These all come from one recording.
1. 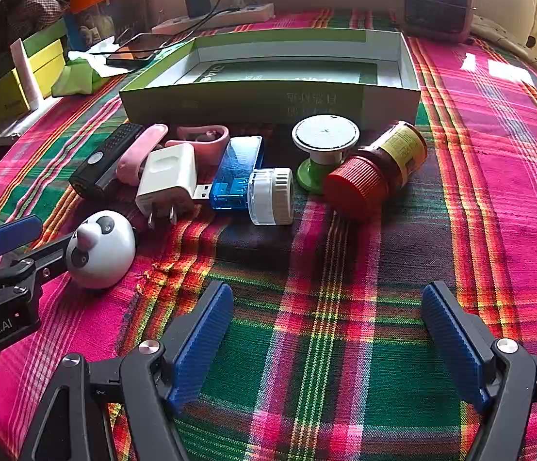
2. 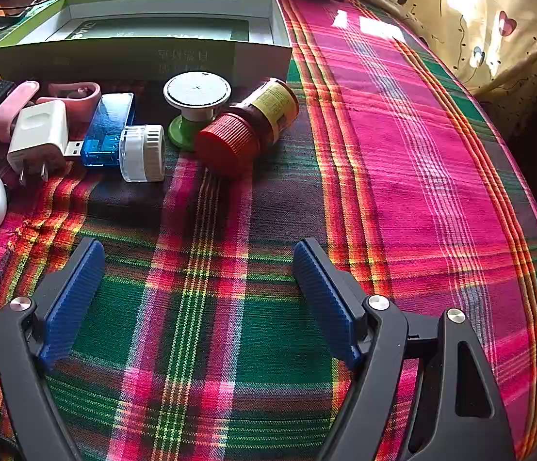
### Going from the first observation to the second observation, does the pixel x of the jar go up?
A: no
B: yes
A

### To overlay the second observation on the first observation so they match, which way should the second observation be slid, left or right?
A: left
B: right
B

